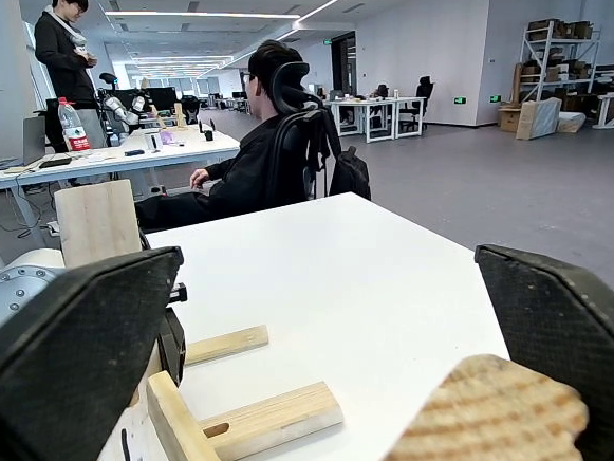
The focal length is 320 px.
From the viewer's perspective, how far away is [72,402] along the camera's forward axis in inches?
2.30

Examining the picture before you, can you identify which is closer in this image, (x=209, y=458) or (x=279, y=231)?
(x=209, y=458)

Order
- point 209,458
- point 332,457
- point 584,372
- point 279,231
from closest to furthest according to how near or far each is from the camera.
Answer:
point 584,372 < point 209,458 < point 332,457 < point 279,231

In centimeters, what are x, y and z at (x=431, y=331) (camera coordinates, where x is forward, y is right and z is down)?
(38.1, 15.2, 12.3)

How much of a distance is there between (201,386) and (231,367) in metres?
0.036

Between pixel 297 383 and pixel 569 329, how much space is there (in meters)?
0.316

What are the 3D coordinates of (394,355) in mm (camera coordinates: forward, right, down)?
(353, 99, 141)

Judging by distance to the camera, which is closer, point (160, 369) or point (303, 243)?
point (160, 369)

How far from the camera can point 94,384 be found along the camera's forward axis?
6.4 cm

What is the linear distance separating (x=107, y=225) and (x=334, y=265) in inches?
15.47

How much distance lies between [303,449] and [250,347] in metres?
0.142

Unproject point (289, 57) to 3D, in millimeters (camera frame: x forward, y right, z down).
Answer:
(1060, -57, -561)

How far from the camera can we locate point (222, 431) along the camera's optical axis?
0.894 ft

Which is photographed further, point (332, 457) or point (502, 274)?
point (332, 457)

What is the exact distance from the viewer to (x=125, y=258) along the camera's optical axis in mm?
79

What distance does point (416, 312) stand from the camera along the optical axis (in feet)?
1.366

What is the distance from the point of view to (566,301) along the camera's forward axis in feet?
0.197

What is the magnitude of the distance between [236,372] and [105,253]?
8.80 inches

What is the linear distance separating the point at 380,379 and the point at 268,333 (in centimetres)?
15.2

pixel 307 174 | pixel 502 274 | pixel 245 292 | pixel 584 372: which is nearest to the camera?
pixel 584 372

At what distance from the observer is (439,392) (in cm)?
5.9

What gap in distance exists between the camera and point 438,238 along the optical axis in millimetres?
599

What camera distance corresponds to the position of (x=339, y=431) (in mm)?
281
